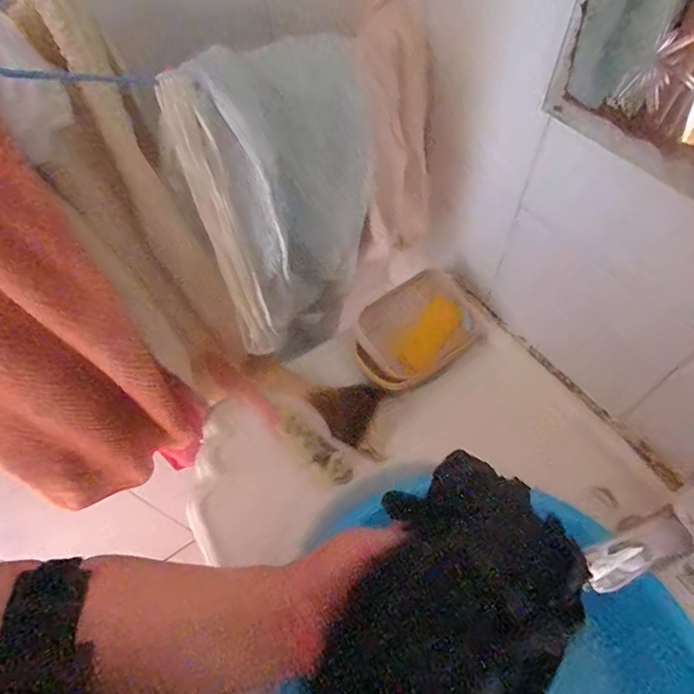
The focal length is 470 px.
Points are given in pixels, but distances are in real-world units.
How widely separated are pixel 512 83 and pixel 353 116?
8.43 inches

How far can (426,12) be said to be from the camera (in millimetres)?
430

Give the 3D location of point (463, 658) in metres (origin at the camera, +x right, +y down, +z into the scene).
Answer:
(0.073, 0.196, 0.298)

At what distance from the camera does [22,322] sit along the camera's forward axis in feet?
1.04

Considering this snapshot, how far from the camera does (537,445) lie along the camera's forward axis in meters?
0.54

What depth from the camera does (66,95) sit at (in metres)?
0.27

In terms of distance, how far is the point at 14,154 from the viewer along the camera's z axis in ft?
0.87

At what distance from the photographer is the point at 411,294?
1.904ft

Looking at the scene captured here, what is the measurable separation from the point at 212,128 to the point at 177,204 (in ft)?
0.30

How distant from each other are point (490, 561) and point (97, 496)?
400mm

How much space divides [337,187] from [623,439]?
0.39 m

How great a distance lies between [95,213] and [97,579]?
249 mm

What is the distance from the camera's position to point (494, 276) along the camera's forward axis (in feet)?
1.90

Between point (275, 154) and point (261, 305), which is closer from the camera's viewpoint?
point (275, 154)

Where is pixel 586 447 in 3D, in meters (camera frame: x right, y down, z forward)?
(0.262, 0.110, 0.516)

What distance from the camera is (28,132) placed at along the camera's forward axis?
27.8 cm

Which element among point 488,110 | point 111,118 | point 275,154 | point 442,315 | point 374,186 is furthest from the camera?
point 442,315

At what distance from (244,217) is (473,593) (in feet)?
1.03

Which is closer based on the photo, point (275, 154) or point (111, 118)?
point (111, 118)

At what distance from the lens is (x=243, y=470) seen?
50.5cm

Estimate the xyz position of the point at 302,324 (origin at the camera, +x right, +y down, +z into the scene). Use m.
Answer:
(-0.053, -0.027, 0.568)

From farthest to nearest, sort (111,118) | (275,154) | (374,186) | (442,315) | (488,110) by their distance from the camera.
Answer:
1. (442,315)
2. (488,110)
3. (374,186)
4. (275,154)
5. (111,118)
